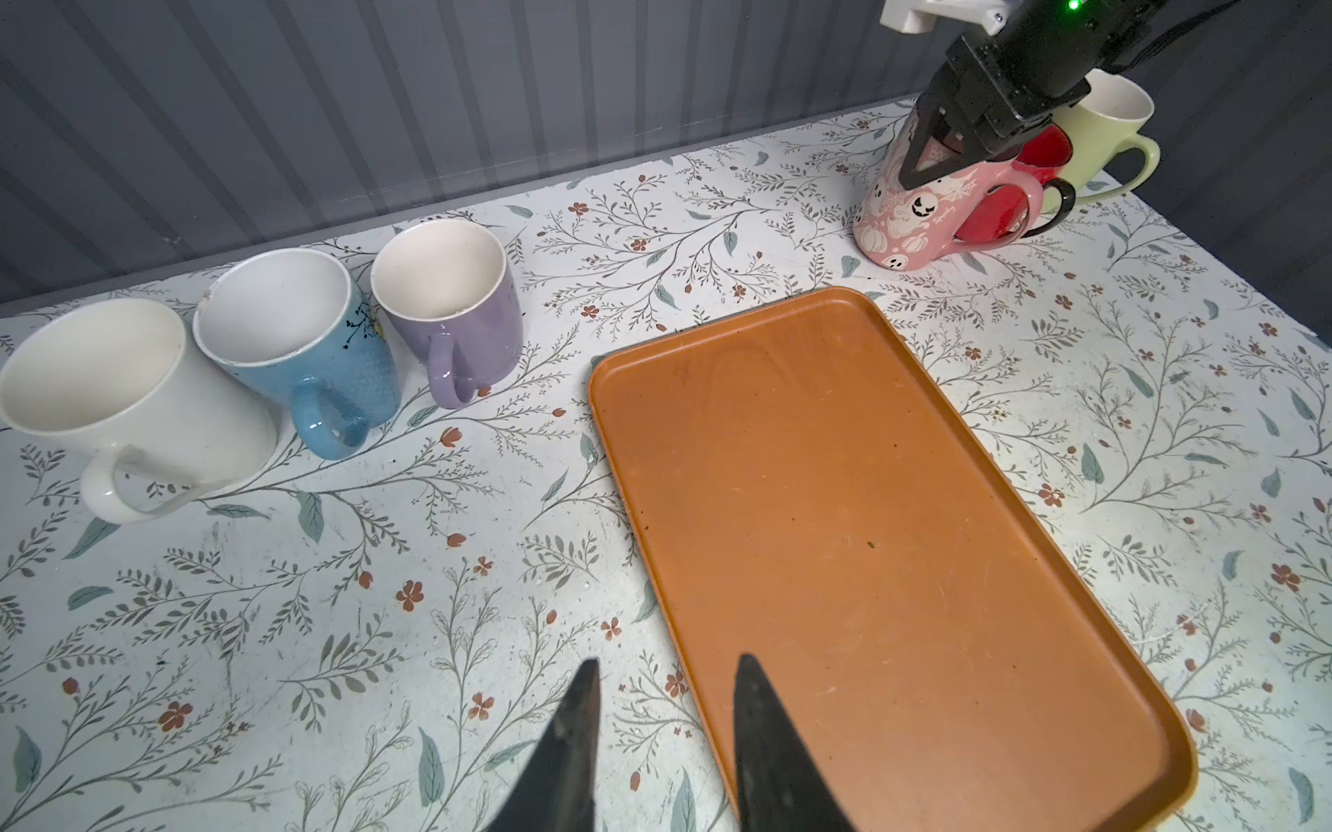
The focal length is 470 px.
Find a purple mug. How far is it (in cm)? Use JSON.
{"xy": [441, 275], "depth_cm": 35.2}
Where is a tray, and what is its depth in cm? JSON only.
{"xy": [848, 550], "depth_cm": 32.4}
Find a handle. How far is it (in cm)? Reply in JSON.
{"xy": [321, 428], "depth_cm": 25.6}
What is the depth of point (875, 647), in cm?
29.6
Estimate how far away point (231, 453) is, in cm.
29.6
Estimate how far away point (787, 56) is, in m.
0.528
